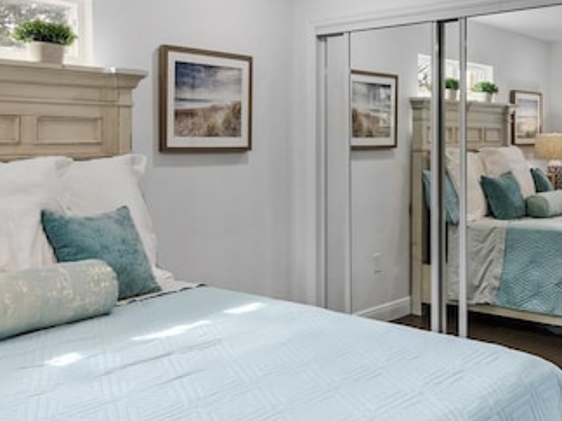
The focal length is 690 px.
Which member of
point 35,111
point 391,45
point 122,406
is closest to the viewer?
point 122,406

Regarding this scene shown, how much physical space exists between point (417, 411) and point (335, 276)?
2.85m

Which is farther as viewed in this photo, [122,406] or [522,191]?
[522,191]

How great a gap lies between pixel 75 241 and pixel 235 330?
0.74 meters

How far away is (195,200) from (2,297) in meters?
1.88

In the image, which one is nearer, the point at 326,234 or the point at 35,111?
the point at 35,111

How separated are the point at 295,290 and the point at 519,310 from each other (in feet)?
4.96

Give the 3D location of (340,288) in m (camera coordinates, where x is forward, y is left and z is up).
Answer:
(4.55, -0.39, -0.50)

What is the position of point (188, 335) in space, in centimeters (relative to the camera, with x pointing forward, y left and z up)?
(231, 31, -41)

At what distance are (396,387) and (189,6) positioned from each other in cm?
276

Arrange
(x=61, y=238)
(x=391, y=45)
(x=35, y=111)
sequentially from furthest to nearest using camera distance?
(x=391, y=45) > (x=35, y=111) > (x=61, y=238)

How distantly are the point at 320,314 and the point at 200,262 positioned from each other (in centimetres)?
162

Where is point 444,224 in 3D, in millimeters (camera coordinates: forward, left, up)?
(3947, -937, -75)

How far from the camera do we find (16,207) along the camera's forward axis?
2.61 meters

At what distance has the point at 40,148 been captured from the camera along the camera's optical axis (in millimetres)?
3200

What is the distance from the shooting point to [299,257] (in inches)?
184

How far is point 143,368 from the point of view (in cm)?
198

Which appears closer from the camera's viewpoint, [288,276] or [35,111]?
[35,111]

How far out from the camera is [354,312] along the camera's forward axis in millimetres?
4509

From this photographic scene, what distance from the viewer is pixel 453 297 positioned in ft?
13.0

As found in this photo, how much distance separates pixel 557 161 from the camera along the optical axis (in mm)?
3505

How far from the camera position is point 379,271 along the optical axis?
4350 mm

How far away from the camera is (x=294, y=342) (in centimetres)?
224
